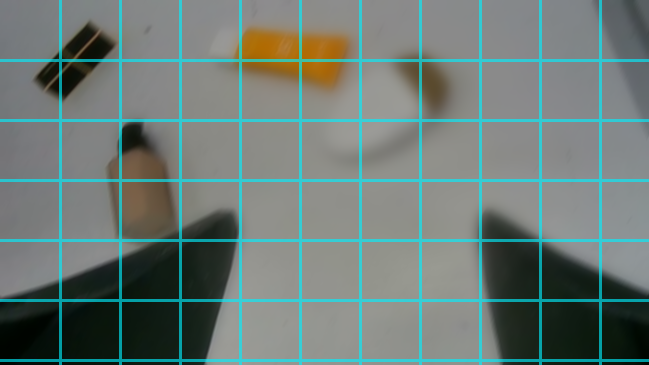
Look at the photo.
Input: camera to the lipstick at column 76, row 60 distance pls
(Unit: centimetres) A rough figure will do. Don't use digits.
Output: forty-two centimetres
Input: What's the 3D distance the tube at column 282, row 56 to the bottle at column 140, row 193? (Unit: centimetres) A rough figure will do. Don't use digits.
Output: fifteen centimetres
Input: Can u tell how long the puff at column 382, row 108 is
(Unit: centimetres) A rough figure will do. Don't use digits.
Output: ten centimetres
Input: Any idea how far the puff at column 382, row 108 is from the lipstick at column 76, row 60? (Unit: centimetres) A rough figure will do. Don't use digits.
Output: thirty centimetres
